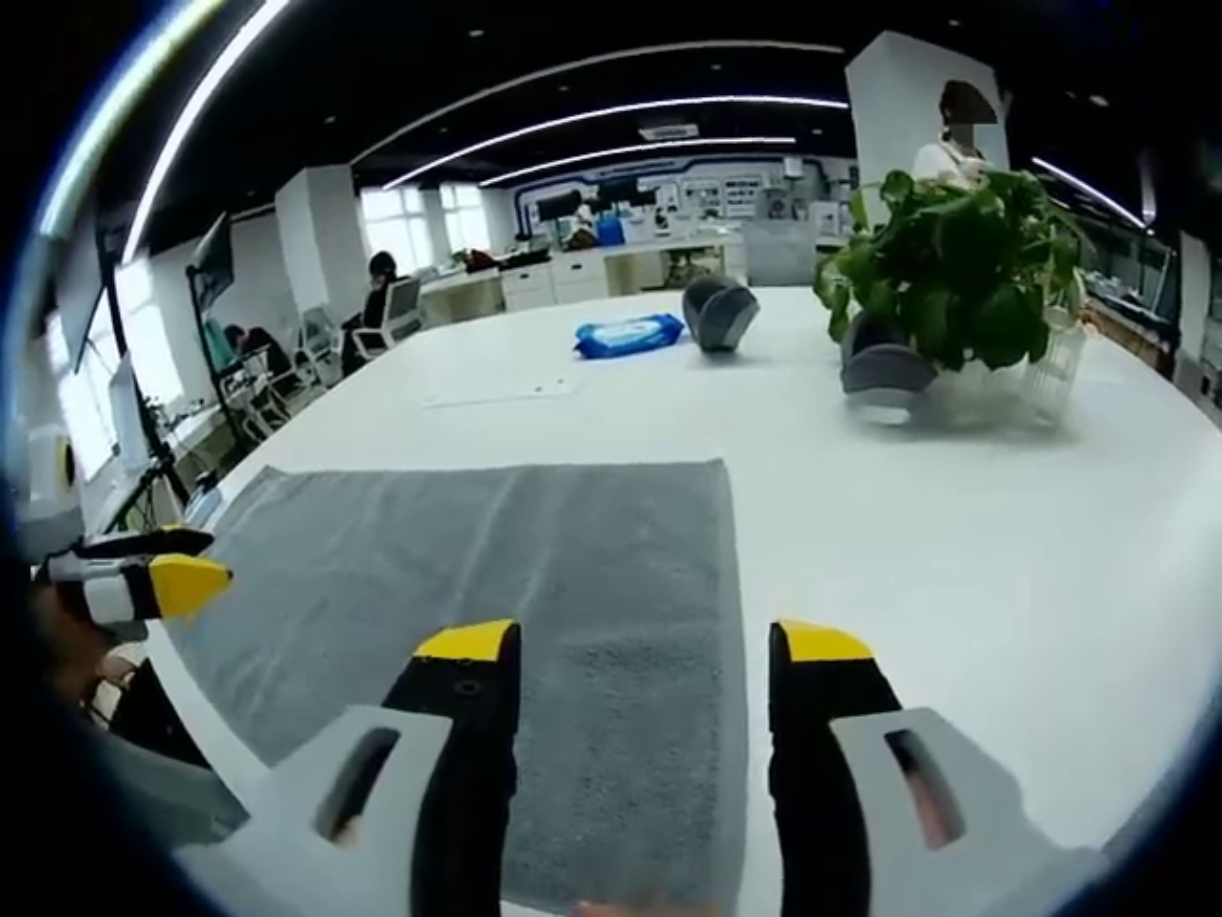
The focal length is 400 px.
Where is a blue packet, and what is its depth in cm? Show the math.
Pixel: (604, 339)
Endpoints: (576, 343), (682, 329)
Apparent span = √((682 − 576)² + (343 − 329)²) = 107 px
Actual span ≈ 17.5 cm
Depth = focal length × actual span ÷ apparent span = 400 × 17.5 ÷ 107 = 65.4 cm
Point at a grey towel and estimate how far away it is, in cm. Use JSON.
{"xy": [608, 558], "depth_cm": 27.6}
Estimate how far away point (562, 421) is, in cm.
46.2
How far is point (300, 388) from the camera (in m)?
2.602
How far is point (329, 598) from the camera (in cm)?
25.4
